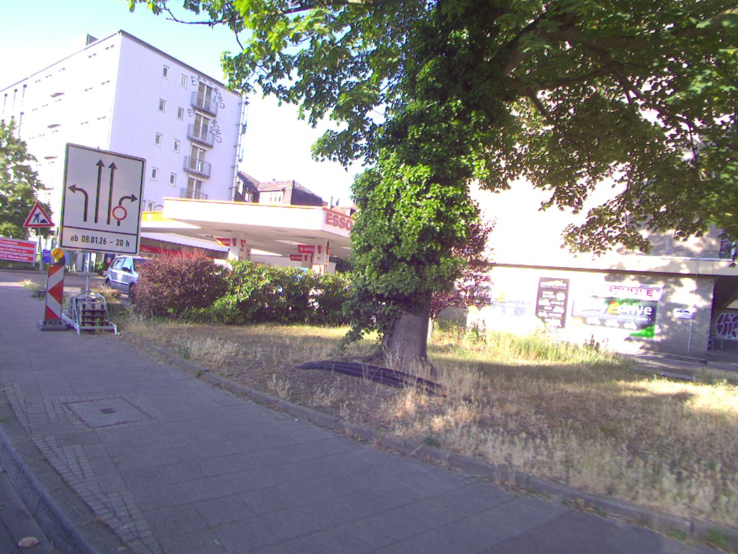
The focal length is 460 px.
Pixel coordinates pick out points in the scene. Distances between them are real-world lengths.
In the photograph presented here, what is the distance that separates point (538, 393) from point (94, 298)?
35.3 feet

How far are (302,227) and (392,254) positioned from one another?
14.4 metres

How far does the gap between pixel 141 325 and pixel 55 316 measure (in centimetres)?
154

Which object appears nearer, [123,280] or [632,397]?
[632,397]

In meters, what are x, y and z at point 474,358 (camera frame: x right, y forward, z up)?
(2.14, 9.59, -1.61)

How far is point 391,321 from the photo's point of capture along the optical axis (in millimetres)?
6233

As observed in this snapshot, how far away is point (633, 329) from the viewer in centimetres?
2189

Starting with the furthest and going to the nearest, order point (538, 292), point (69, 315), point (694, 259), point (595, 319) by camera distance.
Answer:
point (538, 292) > point (595, 319) > point (694, 259) > point (69, 315)

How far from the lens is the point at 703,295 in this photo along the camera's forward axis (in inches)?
811

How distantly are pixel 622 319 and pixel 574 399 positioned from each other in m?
18.0

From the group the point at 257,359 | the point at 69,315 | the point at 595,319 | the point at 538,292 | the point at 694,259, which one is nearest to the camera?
the point at 257,359

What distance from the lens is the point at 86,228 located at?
9033mm

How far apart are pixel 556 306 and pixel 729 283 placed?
7.37 meters

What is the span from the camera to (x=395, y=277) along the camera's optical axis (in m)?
5.65

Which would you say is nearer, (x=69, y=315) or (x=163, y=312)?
(x=163, y=312)

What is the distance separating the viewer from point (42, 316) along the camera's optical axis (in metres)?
10.3

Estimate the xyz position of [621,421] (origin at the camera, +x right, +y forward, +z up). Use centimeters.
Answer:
(292, 554, -161)

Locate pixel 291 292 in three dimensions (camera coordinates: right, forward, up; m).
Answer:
(-2.03, 12.07, -0.40)

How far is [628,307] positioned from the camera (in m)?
22.0

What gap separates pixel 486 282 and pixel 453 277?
676 cm

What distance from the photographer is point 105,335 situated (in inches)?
340

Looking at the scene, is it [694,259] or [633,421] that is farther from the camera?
[694,259]

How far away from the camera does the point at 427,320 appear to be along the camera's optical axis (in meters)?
6.25
